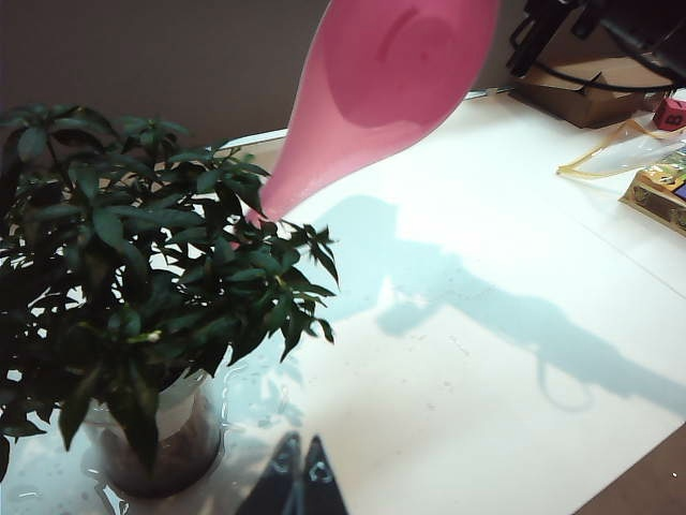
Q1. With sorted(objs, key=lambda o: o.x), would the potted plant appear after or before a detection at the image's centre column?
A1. before

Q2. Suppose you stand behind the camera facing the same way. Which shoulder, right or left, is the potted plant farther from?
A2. right

